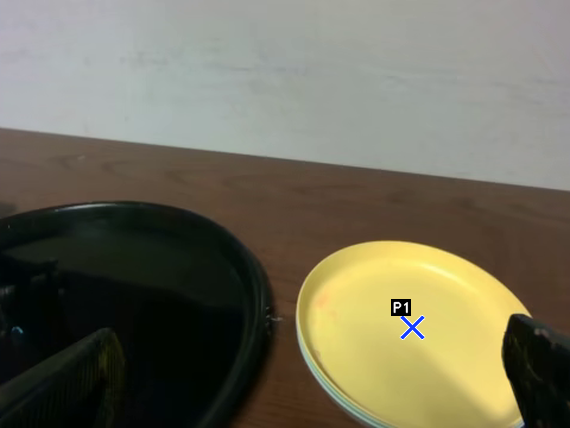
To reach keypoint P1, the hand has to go right.
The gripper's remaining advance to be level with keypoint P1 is 18.1 cm.
